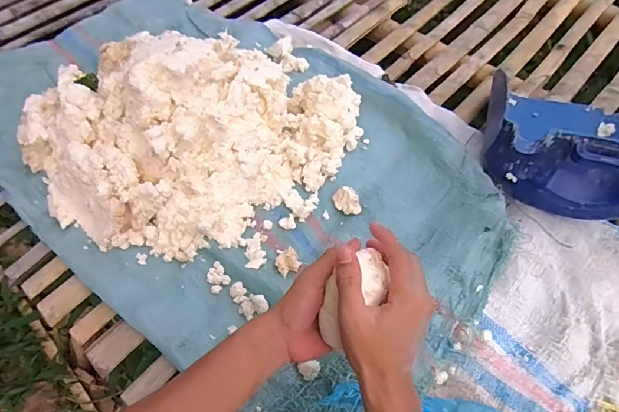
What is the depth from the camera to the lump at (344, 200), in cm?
74.8
